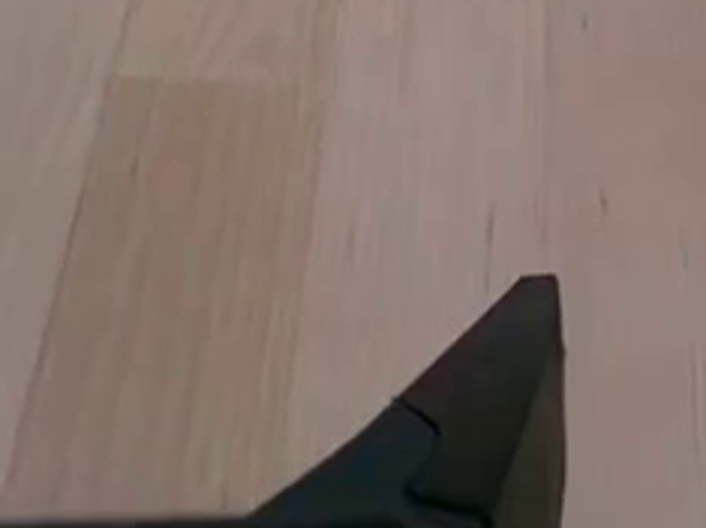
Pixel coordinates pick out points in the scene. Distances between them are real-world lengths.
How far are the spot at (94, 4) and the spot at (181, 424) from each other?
It comes to 10.1 cm.

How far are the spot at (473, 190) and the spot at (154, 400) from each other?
It comes to 7.3 cm.

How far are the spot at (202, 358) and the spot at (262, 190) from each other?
It comes to 3.7 cm.

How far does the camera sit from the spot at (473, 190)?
Roughly 20.5 cm.

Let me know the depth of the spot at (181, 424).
That's 19.0 cm.

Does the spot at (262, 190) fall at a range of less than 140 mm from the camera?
nope

